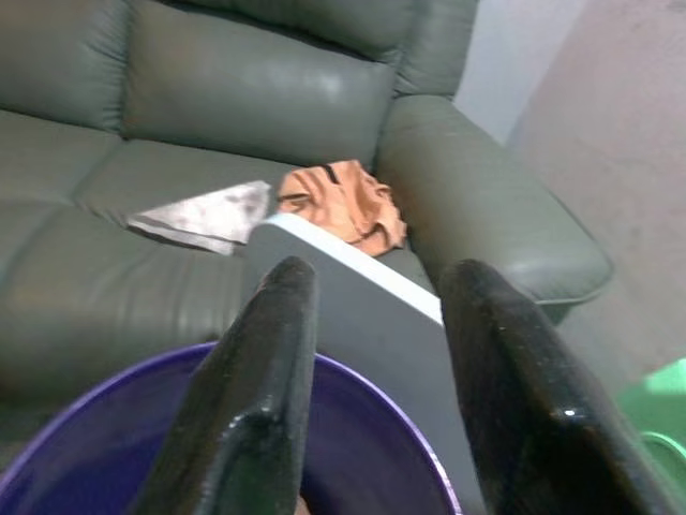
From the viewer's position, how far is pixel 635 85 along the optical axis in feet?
3.297

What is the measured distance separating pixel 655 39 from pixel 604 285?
70.0 cm

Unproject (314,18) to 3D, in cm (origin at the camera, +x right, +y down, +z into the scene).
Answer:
(-5.1, -46.5, 86.7)

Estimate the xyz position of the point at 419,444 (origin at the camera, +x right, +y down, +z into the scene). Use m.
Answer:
(0.061, 0.149, 0.337)

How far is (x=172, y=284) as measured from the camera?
0.574 metres

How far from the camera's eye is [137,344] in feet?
1.745

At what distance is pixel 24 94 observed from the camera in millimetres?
845

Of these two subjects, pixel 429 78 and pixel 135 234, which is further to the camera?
pixel 429 78

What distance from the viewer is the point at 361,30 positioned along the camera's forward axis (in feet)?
2.912

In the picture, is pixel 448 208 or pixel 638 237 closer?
pixel 448 208

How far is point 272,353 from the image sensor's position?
0.206 ft

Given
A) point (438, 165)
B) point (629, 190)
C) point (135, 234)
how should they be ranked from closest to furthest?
point (135, 234)
point (438, 165)
point (629, 190)

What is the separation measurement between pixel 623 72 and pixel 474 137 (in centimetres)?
49.0

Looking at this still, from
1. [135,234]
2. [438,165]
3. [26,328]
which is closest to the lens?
[26,328]

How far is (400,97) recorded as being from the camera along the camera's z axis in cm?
99.4

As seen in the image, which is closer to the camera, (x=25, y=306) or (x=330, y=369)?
(x=330, y=369)

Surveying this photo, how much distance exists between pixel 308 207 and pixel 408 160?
0.782 ft

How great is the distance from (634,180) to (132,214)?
3.379 ft

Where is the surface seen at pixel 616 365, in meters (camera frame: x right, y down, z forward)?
(0.604, 0.247, 0.946)

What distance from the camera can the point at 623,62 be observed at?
105.0 cm

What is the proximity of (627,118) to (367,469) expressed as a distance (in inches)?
40.56

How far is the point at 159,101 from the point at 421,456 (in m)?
0.814

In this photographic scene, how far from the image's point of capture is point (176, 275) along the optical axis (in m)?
0.589
